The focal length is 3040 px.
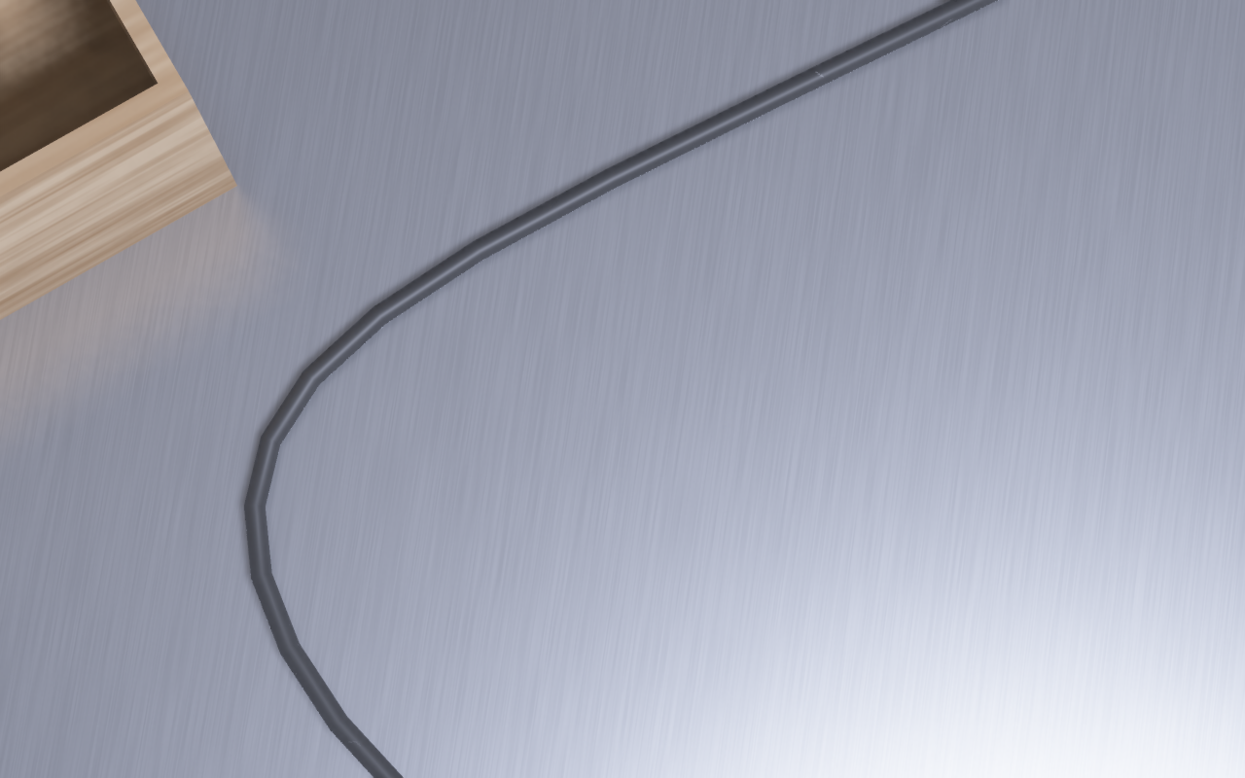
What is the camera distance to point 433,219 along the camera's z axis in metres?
0.78

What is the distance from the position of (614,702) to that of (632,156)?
0.454 feet

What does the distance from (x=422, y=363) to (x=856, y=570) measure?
0.12 meters

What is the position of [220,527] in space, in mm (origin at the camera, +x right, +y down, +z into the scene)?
(-101, 35, 761)

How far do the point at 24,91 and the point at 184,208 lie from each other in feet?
0.17

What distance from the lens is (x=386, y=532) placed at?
76.1cm

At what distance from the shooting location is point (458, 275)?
76.9cm

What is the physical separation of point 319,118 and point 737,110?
107mm

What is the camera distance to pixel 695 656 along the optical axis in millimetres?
755

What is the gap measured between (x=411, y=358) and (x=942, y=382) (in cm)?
13.4

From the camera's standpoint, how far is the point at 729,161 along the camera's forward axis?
77.8 centimetres

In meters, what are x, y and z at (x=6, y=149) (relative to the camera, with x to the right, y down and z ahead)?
(-0.157, -0.061, 0.775)

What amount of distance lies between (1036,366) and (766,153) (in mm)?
87

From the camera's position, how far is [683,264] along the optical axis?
0.77 m

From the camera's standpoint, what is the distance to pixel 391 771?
74.5cm

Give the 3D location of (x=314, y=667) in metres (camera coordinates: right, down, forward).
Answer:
(-0.076, 0.069, 0.751)

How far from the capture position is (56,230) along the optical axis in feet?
2.40

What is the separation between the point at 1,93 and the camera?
0.78m
